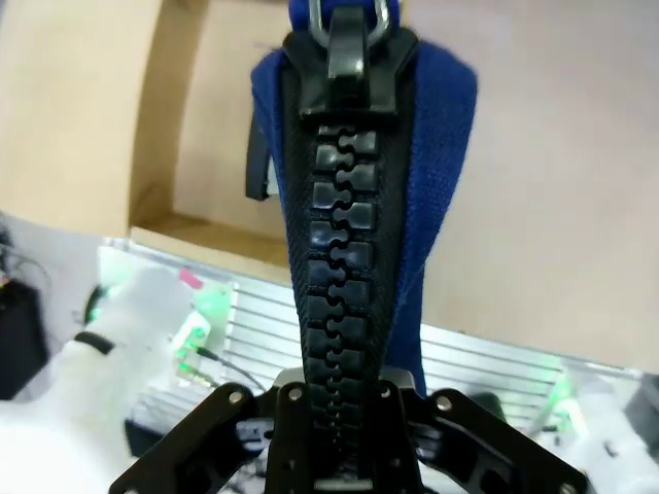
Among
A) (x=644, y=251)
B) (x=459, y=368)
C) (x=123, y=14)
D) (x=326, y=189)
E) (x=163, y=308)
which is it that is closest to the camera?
(x=326, y=189)

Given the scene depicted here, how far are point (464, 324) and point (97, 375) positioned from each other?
414 millimetres

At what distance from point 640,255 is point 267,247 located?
431mm

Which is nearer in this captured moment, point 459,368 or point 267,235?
point 267,235

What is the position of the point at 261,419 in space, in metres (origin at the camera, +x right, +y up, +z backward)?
(-0.020, -0.048, -0.101)

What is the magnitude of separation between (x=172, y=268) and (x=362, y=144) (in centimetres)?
54.2

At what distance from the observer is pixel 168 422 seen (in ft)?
2.238

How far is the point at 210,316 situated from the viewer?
22.38 inches

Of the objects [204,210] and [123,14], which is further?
[204,210]

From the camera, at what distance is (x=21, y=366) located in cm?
149.9

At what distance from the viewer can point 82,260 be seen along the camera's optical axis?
1658 mm

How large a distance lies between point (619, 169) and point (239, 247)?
400 millimetres

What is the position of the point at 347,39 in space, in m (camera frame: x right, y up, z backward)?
(0.004, 0.046, -0.070)

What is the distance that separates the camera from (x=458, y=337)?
1.835ft

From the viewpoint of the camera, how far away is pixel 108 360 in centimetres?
37.8

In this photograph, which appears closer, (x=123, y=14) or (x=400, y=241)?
(x=400, y=241)

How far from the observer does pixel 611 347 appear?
0.387m

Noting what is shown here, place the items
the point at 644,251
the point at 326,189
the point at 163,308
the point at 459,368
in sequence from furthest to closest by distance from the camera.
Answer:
the point at 459,368, the point at 163,308, the point at 644,251, the point at 326,189

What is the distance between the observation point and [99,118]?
25.4 cm

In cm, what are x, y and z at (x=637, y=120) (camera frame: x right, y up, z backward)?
(33.4, 14.6, -28.9)

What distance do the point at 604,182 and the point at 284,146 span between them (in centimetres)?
39.1

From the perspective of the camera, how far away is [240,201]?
0.363 metres

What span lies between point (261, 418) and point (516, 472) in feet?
0.238
